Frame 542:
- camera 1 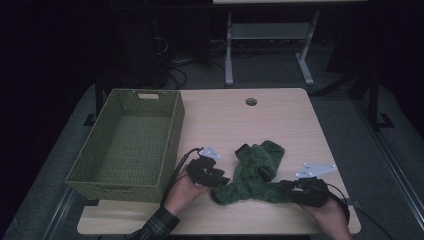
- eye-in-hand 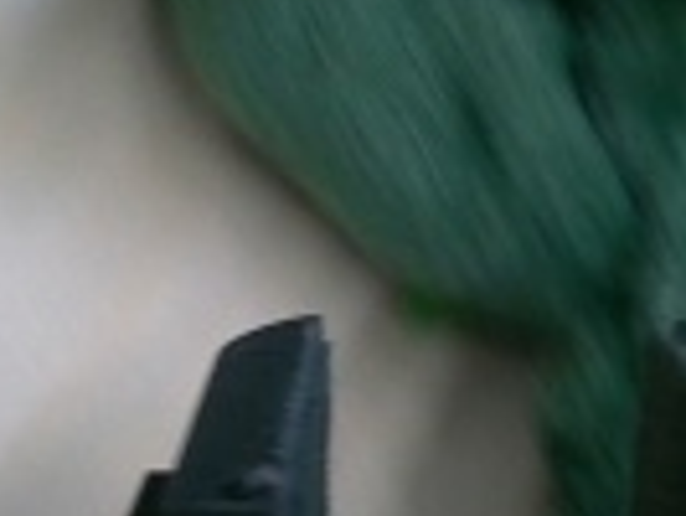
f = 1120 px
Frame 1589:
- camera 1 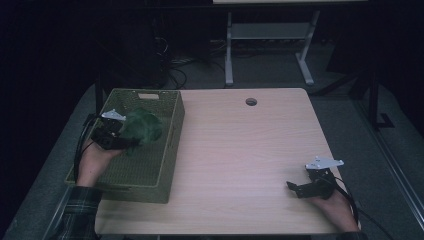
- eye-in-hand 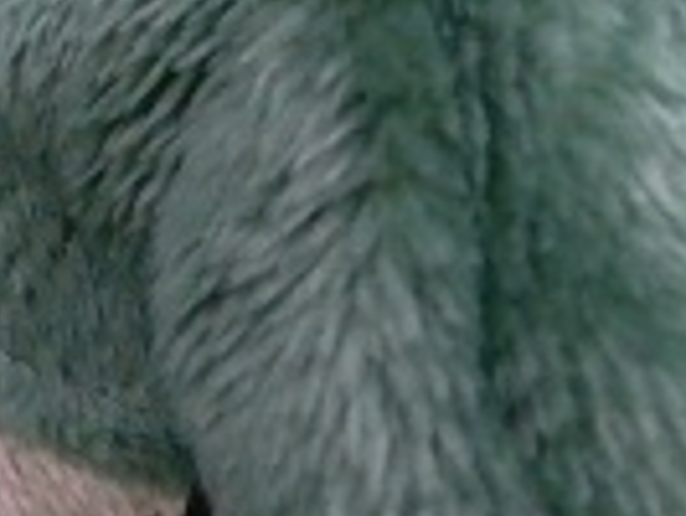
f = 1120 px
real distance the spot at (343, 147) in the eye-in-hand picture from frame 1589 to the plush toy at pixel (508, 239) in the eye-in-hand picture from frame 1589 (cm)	1.1
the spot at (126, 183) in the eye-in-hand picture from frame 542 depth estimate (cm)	16.0
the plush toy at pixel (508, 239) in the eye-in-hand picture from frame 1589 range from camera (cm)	6.5
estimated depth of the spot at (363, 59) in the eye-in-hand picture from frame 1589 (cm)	6.8
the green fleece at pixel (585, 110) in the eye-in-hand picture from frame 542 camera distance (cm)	14.9
